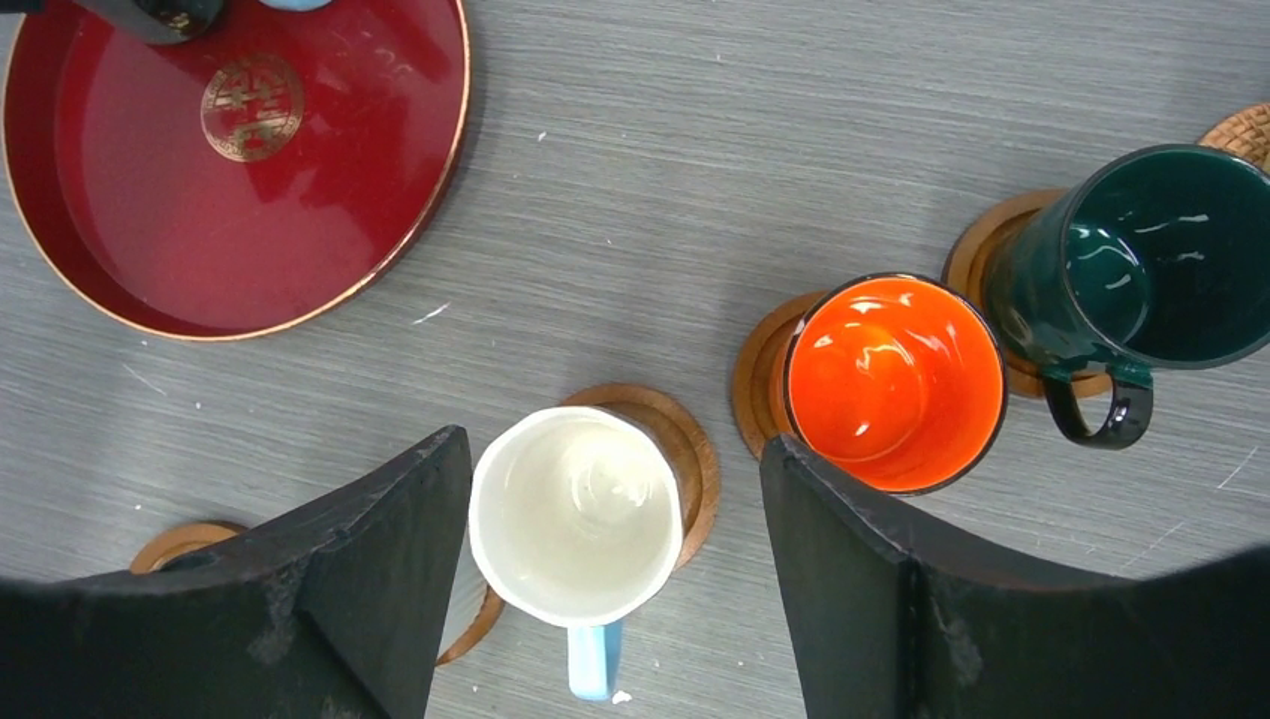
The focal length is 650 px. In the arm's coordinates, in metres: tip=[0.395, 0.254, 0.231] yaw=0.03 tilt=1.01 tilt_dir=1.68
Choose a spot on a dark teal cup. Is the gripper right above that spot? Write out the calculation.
Dark teal cup: at (1126, 283)
Going straight down, the gripper lands at: (649, 448)
Gap right in the picture ~ 0.230 m
Gap up in the picture ~ 0.080 m
Picture right, in the arm's axes = (cos(yaw), sin(yaw)) = (cos(0.03), sin(0.03)) = (1.000, 0.030)
Picture up, in the arm's axes = (-sin(yaw), cos(yaw)) = (-0.030, 1.000)
Move = gap right * picture right + gap up * picture up = 0.230 * (1.000, 0.030) + 0.080 * (-0.030, 1.000) = (0.228, 0.087) m
Target = tip + move = (0.395, 0.254) + (0.228, 0.087) = (0.623, 0.341) m
Distance to move = sqrt(0.228**2 + 0.087**2) = 0.244 m
Lined up (within 0.02 m)? 0.244 >= 0.02, so no
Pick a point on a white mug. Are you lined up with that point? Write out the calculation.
White mug: at (575, 525)
Going straight down, the gripper lands at: (649, 448)
Gap right in the picture ~ -0.032 m
Gap up in the picture ~ -0.031 m
Picture right, in the arm's axes = (cos(yaw), sin(yaw)) = (cos(0.03), sin(0.03)) = (1.000, 0.030)
Picture up, in the arm's axes = (-sin(yaw), cos(yaw)) = (-0.030, 1.000)
Move = gap right * picture right + gap up * picture up = -0.032 * (1.000, 0.030) + (-0.031) * (-0.030, 1.000) = (-0.031, -0.032) m
Target = tip + move = (0.395, 0.254) + (-0.031, -0.032) = (0.364, 0.222) m
Distance to move = sqrt((-0.031)**2 + (-0.032)**2) = 0.045 m
Lined up (within 0.02 m)? 0.045 >= 0.02, so no
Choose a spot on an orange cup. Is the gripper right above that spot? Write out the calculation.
Orange cup: at (888, 382)
Going straight down, the gripper lands at: (649, 448)
Gap right in the picture ~ 0.116 m
Gap up in the picture ~ 0.034 m
Picture right, in the arm's axes = (cos(yaw), sin(yaw)) = (cos(0.03), sin(0.03)) = (1.000, 0.030)
Picture up, in the arm's axes = (-sin(yaw), cos(yaw)) = (-0.030, 1.000)
Move = gap right * picture right + gap up * picture up = 0.116 * (1.000, 0.030) + 0.034 * (-0.030, 1.000) = (0.115, 0.037) m
Target = tip + move = (0.395, 0.254) + (0.115, 0.037) = (0.510, 0.291) m
Distance to move = sqrt(0.115**2 + 0.037**2) = 0.121 m
Lined up (within 0.02 m)? 0.121 >= 0.02, so no
